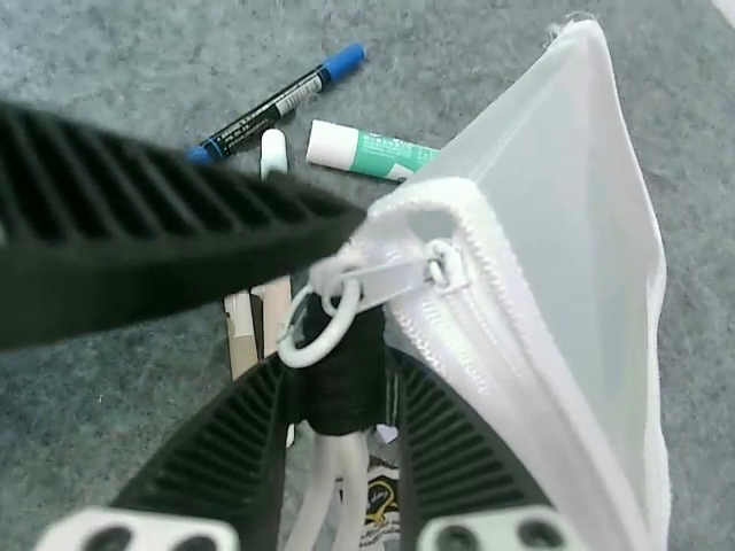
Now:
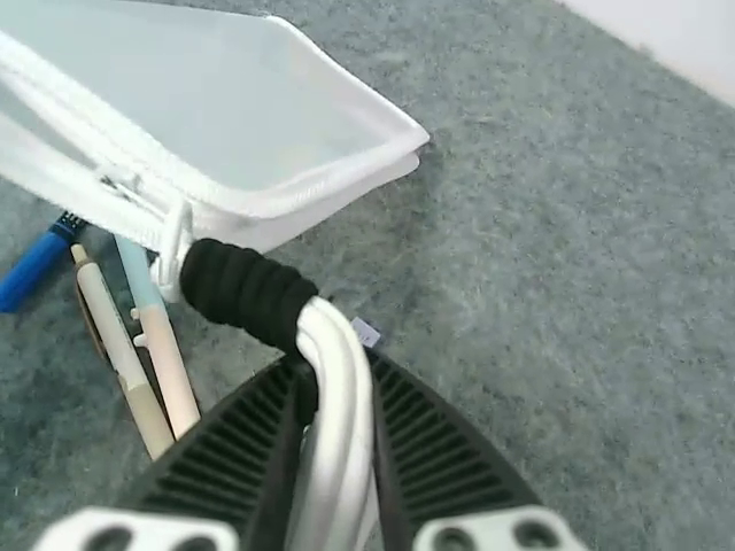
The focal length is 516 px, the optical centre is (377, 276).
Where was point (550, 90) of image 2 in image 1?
[732, 162]
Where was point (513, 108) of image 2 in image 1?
[689, 169]
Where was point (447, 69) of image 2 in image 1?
[635, 103]
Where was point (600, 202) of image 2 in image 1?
out of view
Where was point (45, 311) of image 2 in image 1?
hidden
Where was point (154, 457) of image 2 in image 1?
hidden
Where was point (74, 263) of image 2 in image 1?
hidden
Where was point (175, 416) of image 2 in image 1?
hidden
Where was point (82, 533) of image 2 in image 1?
on the gripper
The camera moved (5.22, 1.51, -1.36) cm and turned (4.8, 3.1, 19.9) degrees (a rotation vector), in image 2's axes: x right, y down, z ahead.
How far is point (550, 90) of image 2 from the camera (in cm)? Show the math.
Match in image 1: (732, 162)
Lens distortion: small
With the camera's turn undone = (732, 162) rotated by (-4.8, -3.1, -19.9) degrees = (637, 106)
Disparity in x = 637 - 550 = 87 px
Pixels from centre = 637 - 377 = 260 px
Depth = (focal length · move right - pixels from centre · move ahead) / disparity = (516 · 5.22 - 260 · (-1.36)) / 87 = (2693.52 - (-353.6)) / 87 = 3047.12 / 87 = 35.0 cm
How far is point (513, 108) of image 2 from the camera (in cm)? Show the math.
Match in image 1: (689, 169)
Lens distortion: small
With the camera's turn undone = (689, 169) rotated by (-4.8, -3.1, -19.9) degrees = (602, 125)
Disparity in x = 602 - 513 = 89 px
Pixels from centre = 602 - 377 = 225 px
Depth = (focal length · move right - pixels from centre · move ahead) / disparity = (516 · 5.22 - 225 · (-1.36)) / 89 = (2693.52 - (-306)) / 89 = 2999.52 / 89 = 33.7 cm
